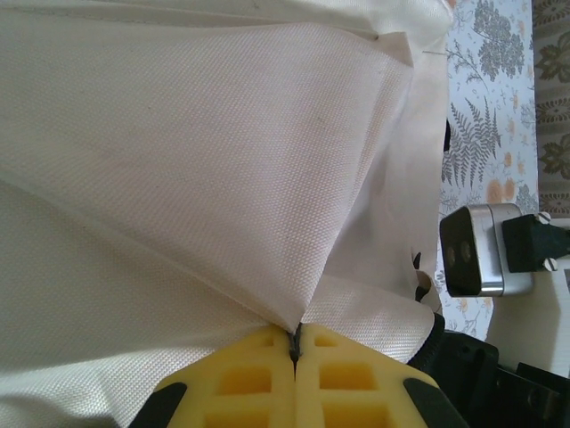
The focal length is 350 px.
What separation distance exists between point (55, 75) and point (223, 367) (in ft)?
0.386

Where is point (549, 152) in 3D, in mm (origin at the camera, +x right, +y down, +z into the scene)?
(403, -95, 528)

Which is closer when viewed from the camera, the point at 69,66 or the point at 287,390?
the point at 287,390

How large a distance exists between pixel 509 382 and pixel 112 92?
0.591 ft

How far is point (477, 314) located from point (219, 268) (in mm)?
416

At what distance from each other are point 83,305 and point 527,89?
0.569 metres

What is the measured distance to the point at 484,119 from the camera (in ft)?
1.331

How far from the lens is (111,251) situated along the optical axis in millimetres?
112

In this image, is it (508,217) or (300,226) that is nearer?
(300,226)

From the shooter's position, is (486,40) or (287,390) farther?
(486,40)

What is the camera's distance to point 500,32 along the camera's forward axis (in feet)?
1.377

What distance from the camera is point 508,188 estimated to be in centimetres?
44.7

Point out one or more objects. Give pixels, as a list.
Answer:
- silver block [476, 252]

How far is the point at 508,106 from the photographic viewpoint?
439 millimetres

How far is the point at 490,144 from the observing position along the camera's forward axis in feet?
1.367

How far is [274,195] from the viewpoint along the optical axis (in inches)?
4.59

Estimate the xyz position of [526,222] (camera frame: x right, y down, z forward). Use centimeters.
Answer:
(9.5, 0.3, 13.7)

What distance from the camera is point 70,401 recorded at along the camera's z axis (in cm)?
10.3
